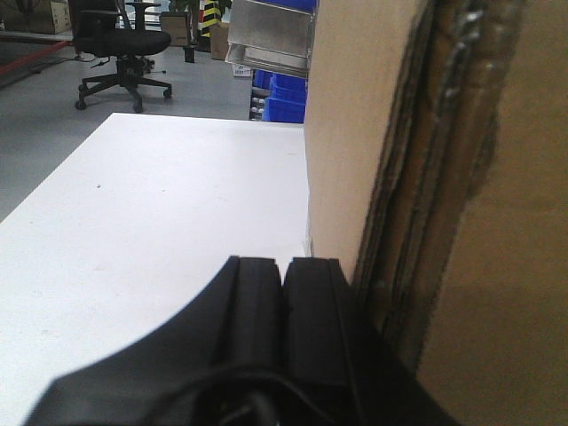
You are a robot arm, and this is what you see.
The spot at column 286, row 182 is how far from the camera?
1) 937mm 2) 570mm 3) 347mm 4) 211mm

2

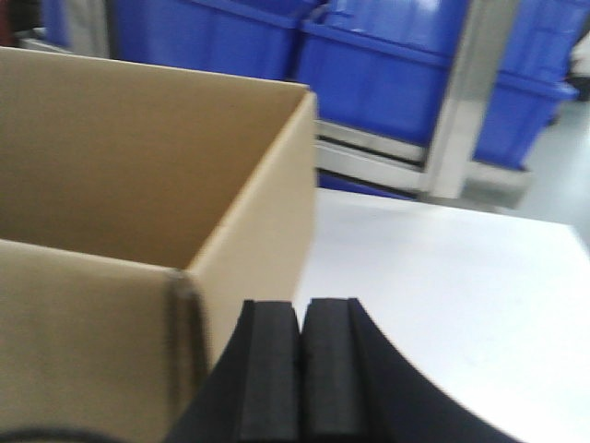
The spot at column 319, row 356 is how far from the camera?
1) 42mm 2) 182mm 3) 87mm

3

